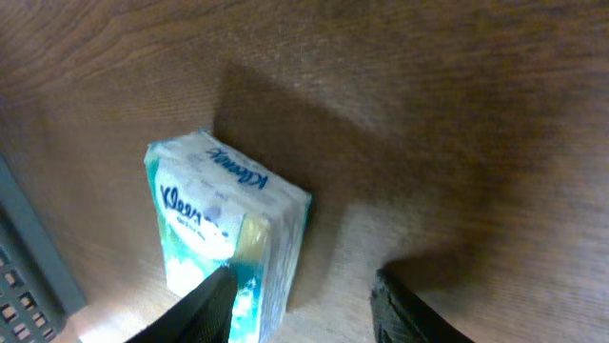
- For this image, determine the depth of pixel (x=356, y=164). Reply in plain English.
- It's 0.086 m away.
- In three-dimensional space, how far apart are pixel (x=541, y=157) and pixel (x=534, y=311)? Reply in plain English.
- It comes to 0.039 m.
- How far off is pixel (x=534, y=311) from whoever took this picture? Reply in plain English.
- The camera is 0.072 m from pixel (x=534, y=311).
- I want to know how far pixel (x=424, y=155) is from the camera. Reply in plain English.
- The camera is 0.074 m from pixel (x=424, y=155).
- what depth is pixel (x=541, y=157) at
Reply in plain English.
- Around 0.060 m.
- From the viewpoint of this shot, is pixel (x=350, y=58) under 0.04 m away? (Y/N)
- N
